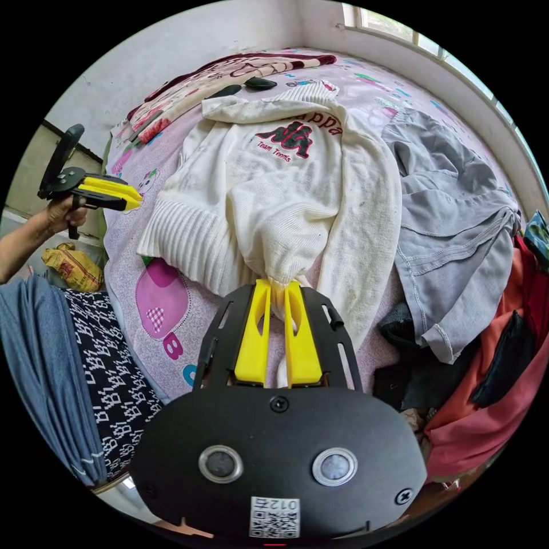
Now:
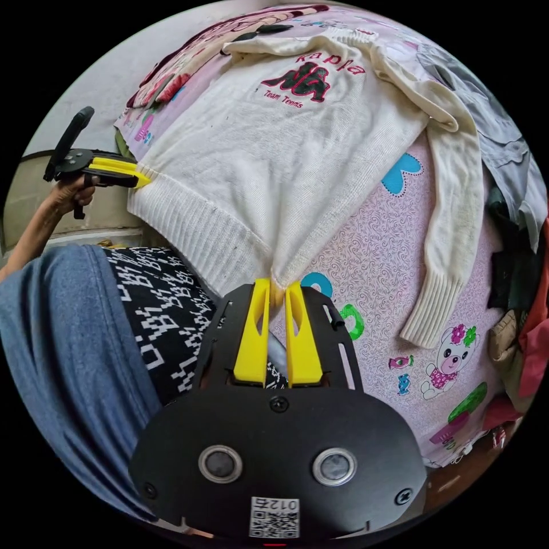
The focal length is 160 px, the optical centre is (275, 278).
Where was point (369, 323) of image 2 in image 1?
hidden
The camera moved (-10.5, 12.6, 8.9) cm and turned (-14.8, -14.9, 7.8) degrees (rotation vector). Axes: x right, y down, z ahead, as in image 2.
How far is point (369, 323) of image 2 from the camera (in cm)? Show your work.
In image 1: hidden, so can't triangulate
Estimated depth ≈ 22.0 cm
